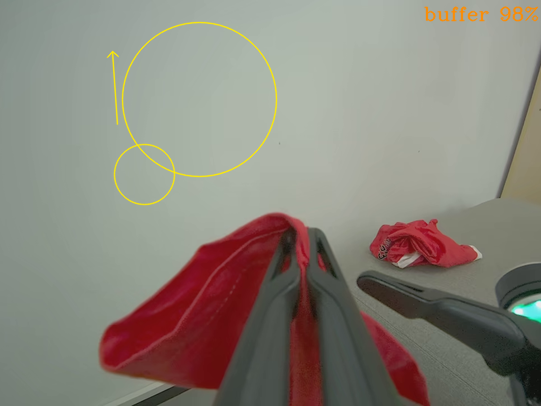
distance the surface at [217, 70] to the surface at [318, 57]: 9.3 inches.
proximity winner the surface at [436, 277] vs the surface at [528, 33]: The surface at [436, 277].
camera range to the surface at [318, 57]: 24.1 inches.
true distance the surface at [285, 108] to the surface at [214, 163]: 7.8 inches.
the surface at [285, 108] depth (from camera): 24.2 inches.
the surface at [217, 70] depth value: 20.6 inches.
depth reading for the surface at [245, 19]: 20.4 inches.
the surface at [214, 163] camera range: 22.5 inches.
